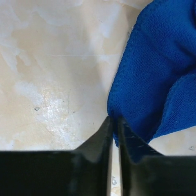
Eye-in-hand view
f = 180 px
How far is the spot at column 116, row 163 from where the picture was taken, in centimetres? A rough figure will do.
It's about 8 centimetres away.
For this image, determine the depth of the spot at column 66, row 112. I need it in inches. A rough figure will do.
Close to 6 inches.
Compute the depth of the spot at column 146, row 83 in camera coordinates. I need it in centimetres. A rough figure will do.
14 centimetres or so.
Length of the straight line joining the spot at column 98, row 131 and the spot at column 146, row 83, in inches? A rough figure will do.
That's roughly 2 inches.
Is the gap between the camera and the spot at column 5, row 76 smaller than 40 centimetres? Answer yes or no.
yes
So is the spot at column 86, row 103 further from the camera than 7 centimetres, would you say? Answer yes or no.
yes
